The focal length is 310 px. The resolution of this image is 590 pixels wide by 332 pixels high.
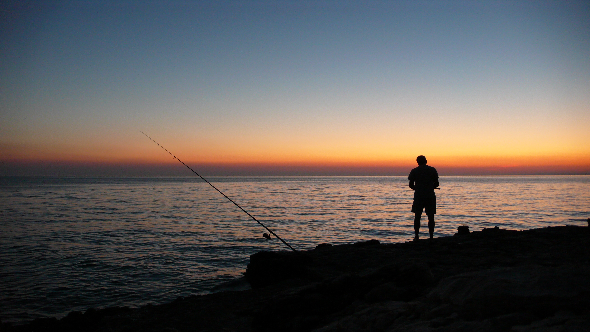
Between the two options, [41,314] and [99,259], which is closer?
[41,314]

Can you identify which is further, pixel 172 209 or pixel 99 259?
pixel 172 209

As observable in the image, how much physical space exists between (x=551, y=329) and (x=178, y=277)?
23.9 feet

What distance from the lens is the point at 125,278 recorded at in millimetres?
7312

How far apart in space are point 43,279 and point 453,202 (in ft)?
85.9

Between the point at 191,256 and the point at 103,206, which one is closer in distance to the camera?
the point at 191,256

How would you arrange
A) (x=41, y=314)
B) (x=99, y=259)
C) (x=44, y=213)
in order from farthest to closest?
(x=44, y=213) > (x=99, y=259) > (x=41, y=314)

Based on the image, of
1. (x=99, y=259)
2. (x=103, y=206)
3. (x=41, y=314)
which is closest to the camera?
(x=41, y=314)

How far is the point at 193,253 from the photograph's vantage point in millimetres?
9633

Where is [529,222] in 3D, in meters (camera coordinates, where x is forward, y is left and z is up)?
(14.98, -11.37, -2.73)

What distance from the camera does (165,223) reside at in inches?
599

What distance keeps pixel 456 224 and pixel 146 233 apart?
1365 centimetres

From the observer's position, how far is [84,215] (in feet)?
59.8

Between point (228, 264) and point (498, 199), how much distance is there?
89.8 ft

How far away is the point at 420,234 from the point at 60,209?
22980mm

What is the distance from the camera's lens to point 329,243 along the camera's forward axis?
10586 millimetres

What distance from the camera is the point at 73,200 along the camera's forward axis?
93.8 feet

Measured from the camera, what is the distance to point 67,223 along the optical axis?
50.3 ft

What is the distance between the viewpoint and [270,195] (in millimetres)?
35562

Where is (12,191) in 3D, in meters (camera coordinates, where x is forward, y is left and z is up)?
(43.16, 39.42, -3.54)

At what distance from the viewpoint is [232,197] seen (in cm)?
3362

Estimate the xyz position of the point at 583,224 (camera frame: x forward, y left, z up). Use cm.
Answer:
(1432, -1337, -271)

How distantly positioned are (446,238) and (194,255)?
721 cm
